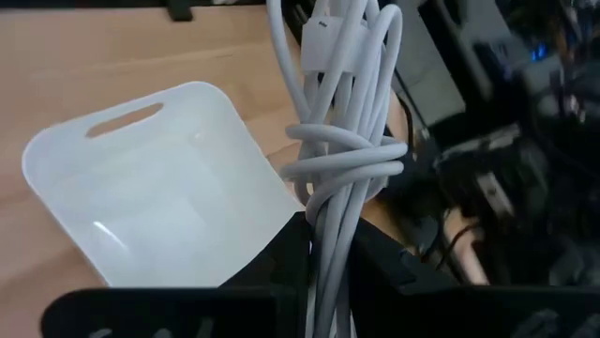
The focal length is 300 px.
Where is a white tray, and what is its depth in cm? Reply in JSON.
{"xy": [161, 192], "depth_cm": 26.6}
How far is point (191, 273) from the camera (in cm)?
26.1
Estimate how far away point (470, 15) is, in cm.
71.8
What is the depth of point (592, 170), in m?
0.248
